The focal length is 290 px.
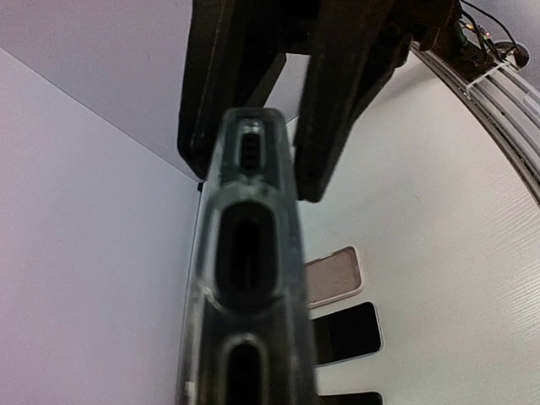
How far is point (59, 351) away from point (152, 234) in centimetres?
38.3

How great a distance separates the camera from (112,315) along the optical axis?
0.519m

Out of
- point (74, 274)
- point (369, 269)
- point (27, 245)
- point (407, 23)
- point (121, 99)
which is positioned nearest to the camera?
point (407, 23)

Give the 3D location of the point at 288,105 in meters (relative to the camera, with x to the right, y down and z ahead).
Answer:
(0.071, -0.242, 0.723)

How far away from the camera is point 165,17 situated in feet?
1.787

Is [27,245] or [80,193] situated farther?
[80,193]

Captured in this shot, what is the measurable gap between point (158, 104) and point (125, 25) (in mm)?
238

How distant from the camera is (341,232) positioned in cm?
44.6

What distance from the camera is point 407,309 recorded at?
30.9 cm

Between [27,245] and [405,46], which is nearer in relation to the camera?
[405,46]

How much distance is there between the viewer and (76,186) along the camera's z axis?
58.9 centimetres

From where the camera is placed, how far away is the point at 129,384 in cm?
46.3

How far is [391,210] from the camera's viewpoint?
0.398 m

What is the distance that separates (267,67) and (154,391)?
65.4 cm

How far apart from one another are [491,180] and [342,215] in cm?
24.3

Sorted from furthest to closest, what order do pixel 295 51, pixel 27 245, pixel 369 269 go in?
pixel 27 245 → pixel 369 269 → pixel 295 51

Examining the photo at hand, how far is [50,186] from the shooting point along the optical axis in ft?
1.744

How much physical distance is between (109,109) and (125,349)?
634 mm

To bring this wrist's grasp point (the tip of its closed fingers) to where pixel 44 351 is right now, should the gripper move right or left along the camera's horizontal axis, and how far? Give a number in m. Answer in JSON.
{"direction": "left", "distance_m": 0.400}

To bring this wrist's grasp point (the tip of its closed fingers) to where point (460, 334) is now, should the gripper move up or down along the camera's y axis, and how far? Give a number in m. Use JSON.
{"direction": "down", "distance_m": 0.102}

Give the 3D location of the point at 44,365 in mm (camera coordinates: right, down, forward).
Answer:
(-397, 306, 356)

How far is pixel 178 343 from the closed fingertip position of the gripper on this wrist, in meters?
0.621

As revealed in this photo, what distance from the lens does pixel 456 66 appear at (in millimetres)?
399

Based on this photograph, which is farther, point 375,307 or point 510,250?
point 375,307

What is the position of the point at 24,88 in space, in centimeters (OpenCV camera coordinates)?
(-63.4, -29.3, 54.7)

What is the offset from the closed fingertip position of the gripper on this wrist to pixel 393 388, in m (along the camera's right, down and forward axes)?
(0.157, 0.173, 0.171)

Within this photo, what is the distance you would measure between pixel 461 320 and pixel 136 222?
70.4cm
